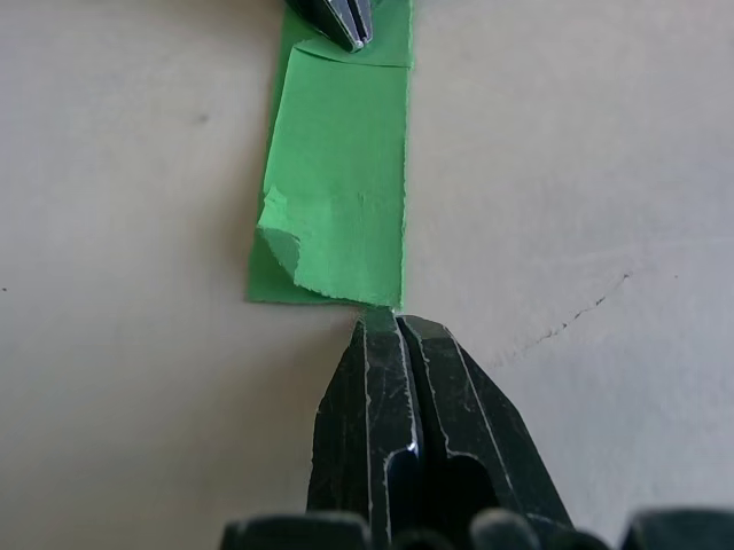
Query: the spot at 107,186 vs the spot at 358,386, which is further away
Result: The spot at 107,186.
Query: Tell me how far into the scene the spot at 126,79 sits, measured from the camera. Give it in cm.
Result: ~12.9 centimetres.
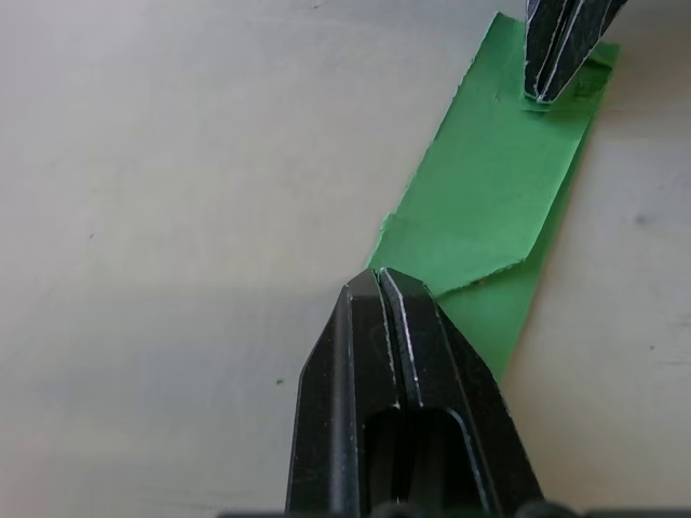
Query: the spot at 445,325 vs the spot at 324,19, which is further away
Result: The spot at 324,19.
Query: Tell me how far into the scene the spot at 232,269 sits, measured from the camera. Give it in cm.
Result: ~11.0 centimetres.
